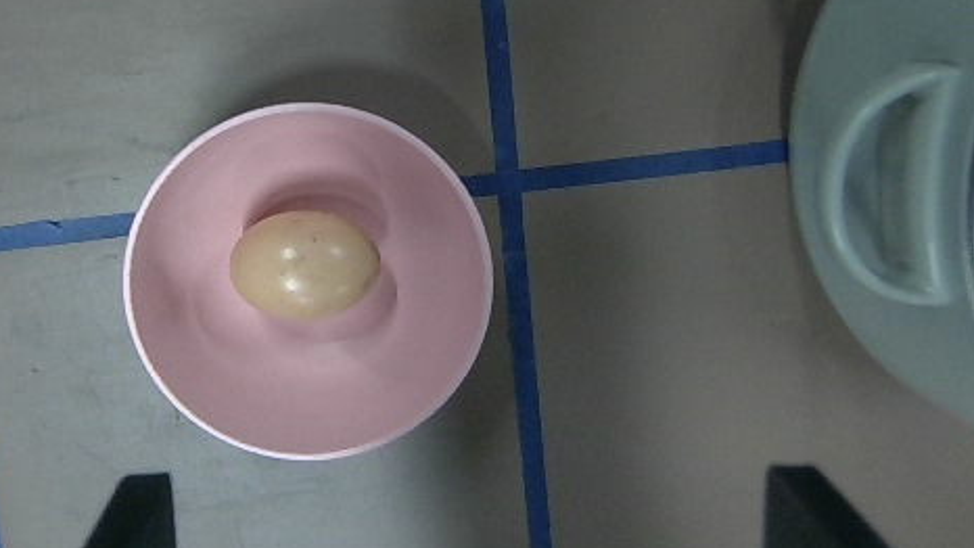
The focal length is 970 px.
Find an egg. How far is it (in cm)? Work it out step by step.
Location: (308, 268)
Opposite edges: (230, 265), (379, 265)
Span in pixels = 379 - 230 = 149 px
True span ≈ 5.6 cm
Distance from the camera = focal length × true span / span in pixels = 970 × 5.6 / 149 = 36.5 cm
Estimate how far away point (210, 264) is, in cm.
39.7
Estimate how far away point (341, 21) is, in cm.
39.6
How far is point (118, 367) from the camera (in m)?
0.41
